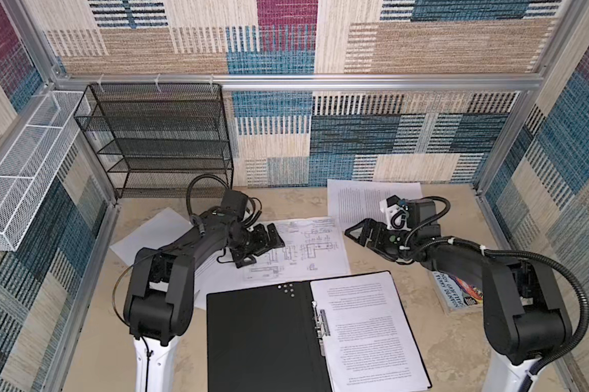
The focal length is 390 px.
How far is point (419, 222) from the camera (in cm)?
80.9
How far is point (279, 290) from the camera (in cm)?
100.3
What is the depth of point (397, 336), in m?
0.920
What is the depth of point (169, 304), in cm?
58.9
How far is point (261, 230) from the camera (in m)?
0.954
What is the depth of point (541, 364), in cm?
53.8
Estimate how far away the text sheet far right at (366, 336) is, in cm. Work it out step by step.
Physical size: about 22.8 cm
Edge pixels: (321, 345), (412, 326)
Size in the image = sqrt((412 - 321)^2 + (345 - 326)^2) = 93 px
Distance from the camera = focal length * physical size / size in the image = 390 * 22.8 / 93 = 95.6 cm
